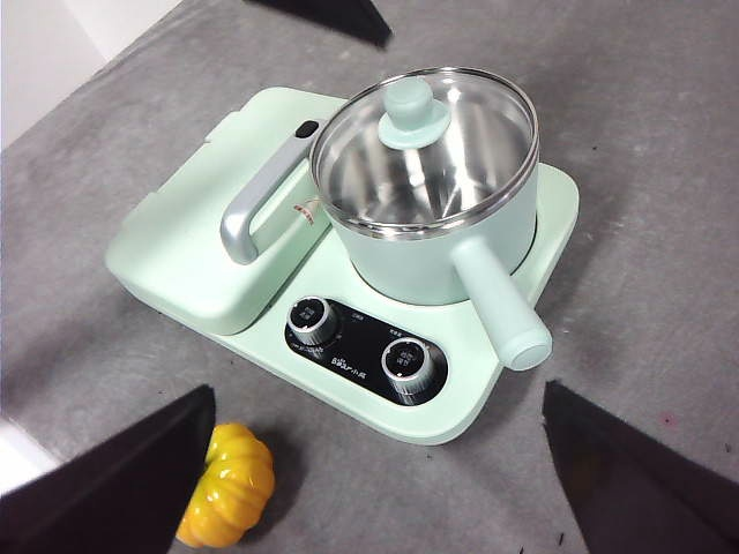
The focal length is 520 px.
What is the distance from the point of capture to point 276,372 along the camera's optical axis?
0.395 m

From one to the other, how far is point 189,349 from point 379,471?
219mm

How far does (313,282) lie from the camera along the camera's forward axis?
0.428m

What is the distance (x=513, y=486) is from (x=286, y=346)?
0.188 m

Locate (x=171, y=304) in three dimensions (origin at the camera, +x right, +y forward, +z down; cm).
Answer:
(-16.6, 41.7, 2.3)

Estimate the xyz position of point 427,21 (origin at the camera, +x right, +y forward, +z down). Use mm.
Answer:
(67, 717, -349)

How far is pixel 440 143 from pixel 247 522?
0.939 feet

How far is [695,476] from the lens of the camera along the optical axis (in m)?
0.080

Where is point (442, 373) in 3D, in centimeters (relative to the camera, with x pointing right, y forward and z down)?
(4.3, 35.1, 6.6)

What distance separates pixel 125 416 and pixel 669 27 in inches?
27.30

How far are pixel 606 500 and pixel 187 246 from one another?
40.5 centimetres

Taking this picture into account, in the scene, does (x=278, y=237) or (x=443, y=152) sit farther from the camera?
(x=278, y=237)

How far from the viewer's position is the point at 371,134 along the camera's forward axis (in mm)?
393

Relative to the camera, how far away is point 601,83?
56.1 cm

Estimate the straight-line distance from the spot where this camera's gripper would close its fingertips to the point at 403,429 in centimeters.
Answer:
22.6

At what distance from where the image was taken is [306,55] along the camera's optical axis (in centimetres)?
74.1

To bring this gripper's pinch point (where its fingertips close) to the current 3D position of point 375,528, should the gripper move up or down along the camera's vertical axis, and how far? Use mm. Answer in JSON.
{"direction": "down", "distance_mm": 144}

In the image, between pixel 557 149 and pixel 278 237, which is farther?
pixel 557 149

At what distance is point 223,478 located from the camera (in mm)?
349

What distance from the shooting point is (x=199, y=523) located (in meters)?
0.340

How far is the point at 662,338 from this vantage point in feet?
1.272

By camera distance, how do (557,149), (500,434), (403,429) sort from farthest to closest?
(557,149) → (500,434) → (403,429)

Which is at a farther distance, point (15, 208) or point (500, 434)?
point (15, 208)

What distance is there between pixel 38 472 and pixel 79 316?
16.2cm

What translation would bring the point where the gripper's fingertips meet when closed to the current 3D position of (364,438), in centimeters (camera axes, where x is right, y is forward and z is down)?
(-1.2, 27.4, 9.5)

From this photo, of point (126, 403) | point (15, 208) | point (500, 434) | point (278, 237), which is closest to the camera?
point (500, 434)

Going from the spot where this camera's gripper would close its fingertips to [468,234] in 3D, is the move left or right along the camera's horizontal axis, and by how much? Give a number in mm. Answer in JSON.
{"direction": "right", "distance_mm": 55}
